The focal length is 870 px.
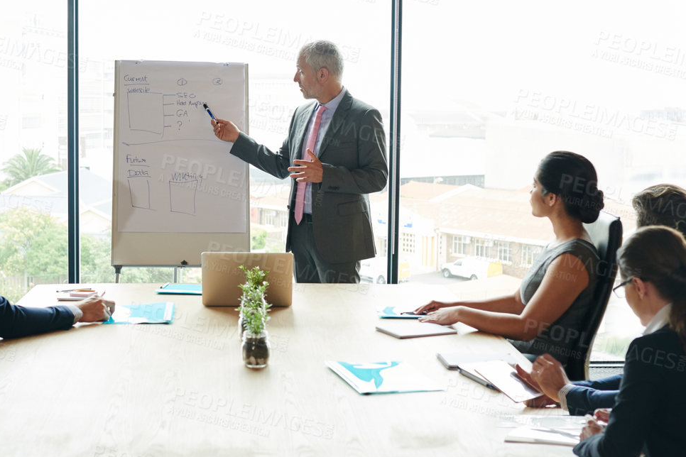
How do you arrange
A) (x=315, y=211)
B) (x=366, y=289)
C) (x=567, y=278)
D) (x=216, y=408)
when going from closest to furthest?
(x=216, y=408)
(x=567, y=278)
(x=366, y=289)
(x=315, y=211)

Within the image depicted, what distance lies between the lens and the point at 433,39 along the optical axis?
459 cm

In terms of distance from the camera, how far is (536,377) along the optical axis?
2157 mm

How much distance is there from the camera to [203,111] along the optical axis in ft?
13.8

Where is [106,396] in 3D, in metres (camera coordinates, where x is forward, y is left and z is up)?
(2.01, 0.55, -0.40)

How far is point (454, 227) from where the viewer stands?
4734mm

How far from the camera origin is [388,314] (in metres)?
2.91

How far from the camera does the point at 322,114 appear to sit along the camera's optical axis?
416cm

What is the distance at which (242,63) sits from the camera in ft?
14.0

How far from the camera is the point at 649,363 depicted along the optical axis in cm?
186

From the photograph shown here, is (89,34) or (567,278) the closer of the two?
(567,278)

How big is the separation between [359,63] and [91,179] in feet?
5.02

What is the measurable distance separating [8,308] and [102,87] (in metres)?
2.18

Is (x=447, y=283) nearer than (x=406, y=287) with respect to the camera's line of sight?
No

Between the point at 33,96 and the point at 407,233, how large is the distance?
2.09 metres

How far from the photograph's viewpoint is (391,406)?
80.1 inches

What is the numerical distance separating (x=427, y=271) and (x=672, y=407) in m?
2.89

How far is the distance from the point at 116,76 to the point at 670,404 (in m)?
3.11

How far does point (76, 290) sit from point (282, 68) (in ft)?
6.22

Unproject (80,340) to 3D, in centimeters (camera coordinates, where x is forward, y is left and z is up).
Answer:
(252, 78, -33)

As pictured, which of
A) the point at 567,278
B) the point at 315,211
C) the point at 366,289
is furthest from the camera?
the point at 315,211

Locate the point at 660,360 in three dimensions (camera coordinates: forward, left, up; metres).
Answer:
(1.88, -0.64, -0.27)
